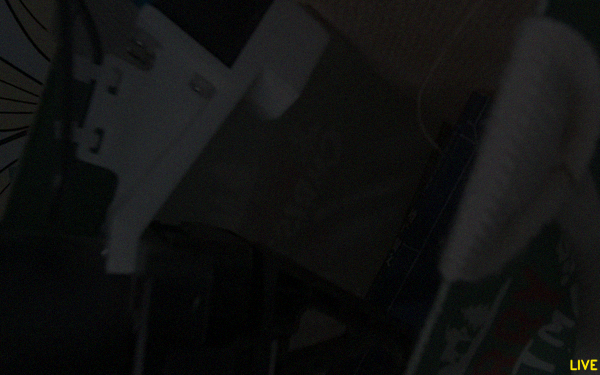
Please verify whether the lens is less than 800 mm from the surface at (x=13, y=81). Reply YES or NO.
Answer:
YES
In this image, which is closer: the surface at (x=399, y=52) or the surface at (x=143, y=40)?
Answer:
surface at (x=143, y=40)
